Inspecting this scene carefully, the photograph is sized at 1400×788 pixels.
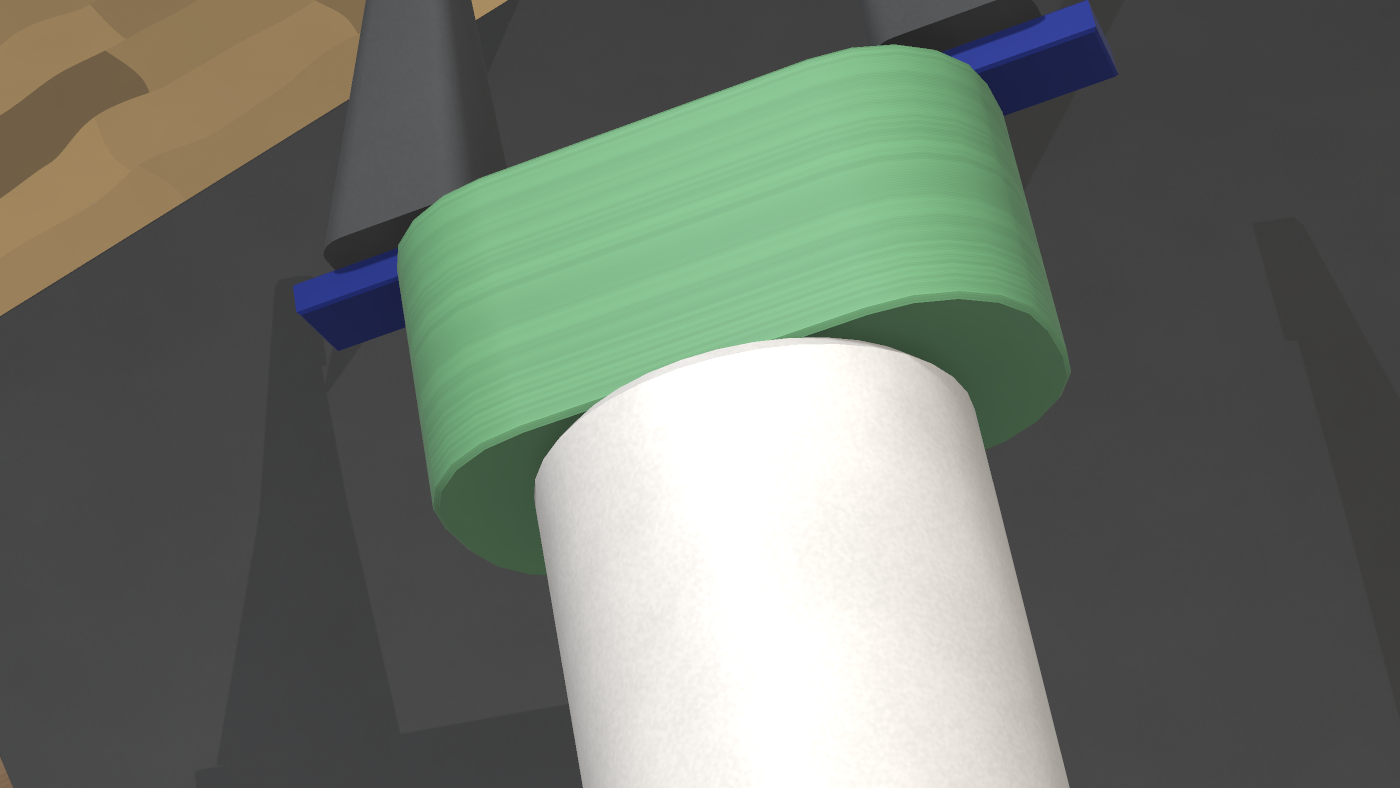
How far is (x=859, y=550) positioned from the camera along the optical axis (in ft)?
1.417

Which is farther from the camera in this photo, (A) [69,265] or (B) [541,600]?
(A) [69,265]

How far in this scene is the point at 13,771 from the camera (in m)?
0.688

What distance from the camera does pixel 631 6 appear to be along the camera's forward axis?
0.813m

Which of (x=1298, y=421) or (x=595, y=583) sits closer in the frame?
(x=595, y=583)

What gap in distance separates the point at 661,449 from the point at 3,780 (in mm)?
203

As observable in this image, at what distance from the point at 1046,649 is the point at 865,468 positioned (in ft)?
0.883

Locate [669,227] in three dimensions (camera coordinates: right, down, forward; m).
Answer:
(-0.004, -0.024, 0.466)

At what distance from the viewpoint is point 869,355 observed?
0.450m

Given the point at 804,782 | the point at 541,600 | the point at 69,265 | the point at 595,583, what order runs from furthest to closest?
the point at 69,265 → the point at 541,600 → the point at 595,583 → the point at 804,782

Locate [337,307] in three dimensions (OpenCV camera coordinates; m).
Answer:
(-0.058, -0.014, 0.508)

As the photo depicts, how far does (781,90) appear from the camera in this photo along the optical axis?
0.470 metres

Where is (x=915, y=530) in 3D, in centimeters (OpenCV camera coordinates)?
(3.0, 1.9, 43.7)

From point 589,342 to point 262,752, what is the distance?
10.00 inches

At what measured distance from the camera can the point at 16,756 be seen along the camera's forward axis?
69.0 cm

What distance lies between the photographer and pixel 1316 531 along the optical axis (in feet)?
2.345

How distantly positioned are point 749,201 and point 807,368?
0.103 ft

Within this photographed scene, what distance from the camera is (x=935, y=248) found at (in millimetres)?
453

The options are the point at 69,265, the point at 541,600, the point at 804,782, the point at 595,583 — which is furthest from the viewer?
the point at 69,265

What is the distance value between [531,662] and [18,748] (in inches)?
4.45

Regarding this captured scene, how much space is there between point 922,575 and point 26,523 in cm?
34.5

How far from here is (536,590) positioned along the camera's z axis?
0.711 metres
